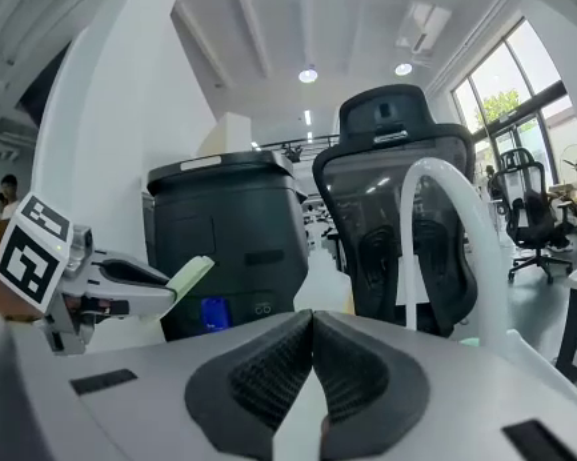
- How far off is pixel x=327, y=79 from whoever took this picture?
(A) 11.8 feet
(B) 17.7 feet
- B
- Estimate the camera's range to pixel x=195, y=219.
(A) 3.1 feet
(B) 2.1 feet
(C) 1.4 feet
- B
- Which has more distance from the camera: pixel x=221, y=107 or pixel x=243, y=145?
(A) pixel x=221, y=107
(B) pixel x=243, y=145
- A
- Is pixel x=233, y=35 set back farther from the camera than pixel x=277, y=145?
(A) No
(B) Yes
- A
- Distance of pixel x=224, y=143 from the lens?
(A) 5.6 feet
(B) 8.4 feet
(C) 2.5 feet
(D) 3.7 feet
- A
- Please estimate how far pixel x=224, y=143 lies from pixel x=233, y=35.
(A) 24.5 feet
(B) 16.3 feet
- B
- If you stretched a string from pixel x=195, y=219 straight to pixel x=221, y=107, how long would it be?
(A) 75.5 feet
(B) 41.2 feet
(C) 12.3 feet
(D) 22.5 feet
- D
